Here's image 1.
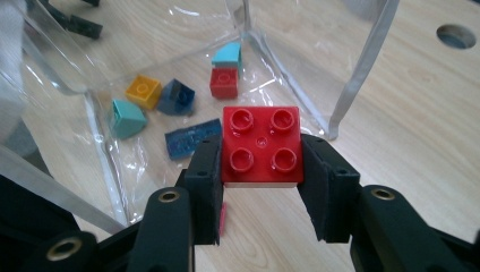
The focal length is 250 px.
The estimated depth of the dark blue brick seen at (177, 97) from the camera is 286 millimeters.
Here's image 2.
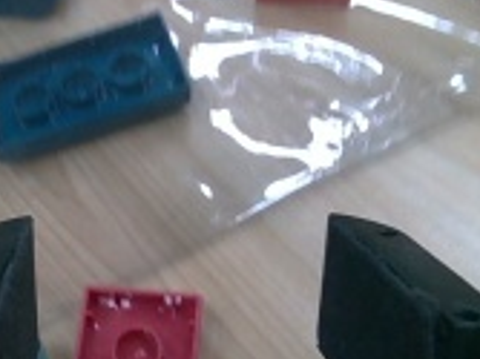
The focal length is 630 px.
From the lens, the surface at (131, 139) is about 197 millimeters away.
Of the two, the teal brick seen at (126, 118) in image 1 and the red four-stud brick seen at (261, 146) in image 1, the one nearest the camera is the red four-stud brick.
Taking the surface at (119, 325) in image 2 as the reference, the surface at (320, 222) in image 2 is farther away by 27 millimeters.
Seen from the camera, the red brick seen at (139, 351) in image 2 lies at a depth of 159 millimeters.
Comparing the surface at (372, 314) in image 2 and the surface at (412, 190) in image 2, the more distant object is the surface at (412, 190) in image 2.
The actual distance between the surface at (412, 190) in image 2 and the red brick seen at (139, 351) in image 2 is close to 93 millimeters.
